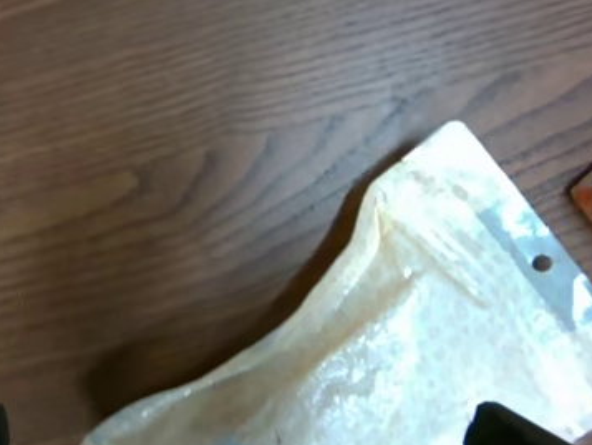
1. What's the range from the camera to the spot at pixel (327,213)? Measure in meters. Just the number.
0.263
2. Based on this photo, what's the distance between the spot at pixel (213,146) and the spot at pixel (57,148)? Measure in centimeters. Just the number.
7.7
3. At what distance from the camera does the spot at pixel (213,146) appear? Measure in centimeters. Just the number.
25.7
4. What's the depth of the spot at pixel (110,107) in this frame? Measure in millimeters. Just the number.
253
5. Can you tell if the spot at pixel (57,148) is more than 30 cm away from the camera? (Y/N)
N
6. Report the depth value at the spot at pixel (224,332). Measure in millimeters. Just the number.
262
